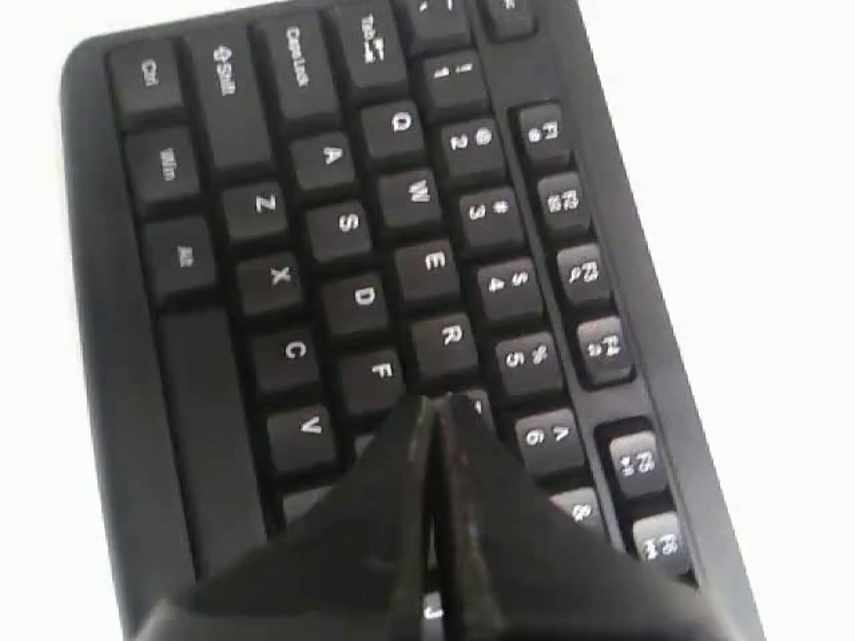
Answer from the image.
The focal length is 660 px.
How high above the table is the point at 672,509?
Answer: 1.6cm
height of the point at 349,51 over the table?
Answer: 1.6cm
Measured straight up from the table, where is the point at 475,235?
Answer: 1.7cm
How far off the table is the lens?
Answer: 17.2cm
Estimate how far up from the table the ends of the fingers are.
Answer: 4.8cm
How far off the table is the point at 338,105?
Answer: 1.6cm
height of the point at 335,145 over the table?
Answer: 1.6cm
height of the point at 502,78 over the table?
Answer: 1.5cm
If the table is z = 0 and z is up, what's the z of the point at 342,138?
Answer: 1.6cm
